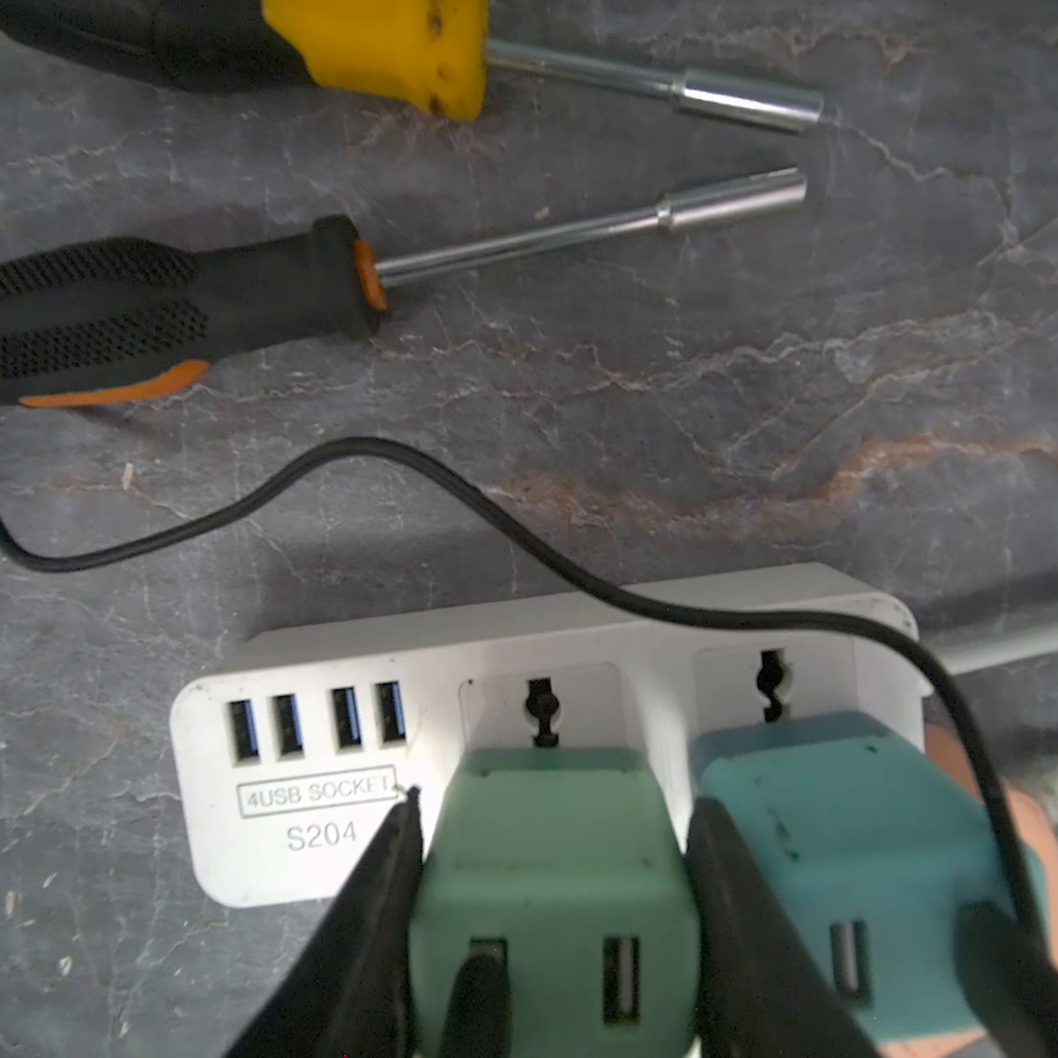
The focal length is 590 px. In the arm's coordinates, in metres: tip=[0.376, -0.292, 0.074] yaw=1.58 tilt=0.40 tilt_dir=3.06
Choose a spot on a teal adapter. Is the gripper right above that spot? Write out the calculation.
Teal adapter: pixel (554, 875)
Spot straight below the gripper: (553, 847)
Error right in the picture ≈ -0.001 m
Error up in the picture ≈ 0.007 m (measured in the arm's xy plane; from this camera angle, the point appears below the landing spot)
Picture right, in the arm's axes = (cos(yaw), sin(yaw)) = (cos(1.58), sin(1.58)) = (-0.009, 1.000)
Picture up, in the arm's axes = (-sin(yaw), cos(yaw)) = (-1.000, -0.009)
Move = error right × picture right + error up × picture up = -0.001 × (-0.009, 1.000) + 0.007 × (-1.000, -0.009) = (-0.007, -0.001) m
New position = tip + move = (0.376, -0.292) + (-0.007, -0.001) = (0.369, -0.293) m
Length of the move = √((-0.007)² + (-0.001)²) = 0.007 m
Lined up (within 0.02 m)? 0.007 < 0.02, so yes
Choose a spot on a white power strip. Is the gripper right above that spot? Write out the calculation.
White power strip: pixel (342, 714)
Spot straight below the gripper: (553, 847)
Error right in the picture ≈ -0.044 m
Error up in the picture ≈ 0.009 m
Picture right, in the arm's axes = (cos(yaw), sin(yaw)) = (cos(1.58), sin(1.58)) = (-0.009, 1.000)
Picture up, in the arm's axes = (-sin(yaw), cos(yaw)) = (-1.000, -0.009)
Move = error right × picture right + error up × picture up = -0.044 × (-0.009, 1.000) + 0.009 × (-1.000, -0.009) = (-0.009, -0.044) m
New position = tip + move = (0.376, -0.292) + (-0.009, -0.044) = (0.367, -0.336) m
Length of the move = √((-0.009)² + (-0.044)²) = 0.045 m
Lined up (within 0.02 m)? 0.045 ≥ 0.02, so no
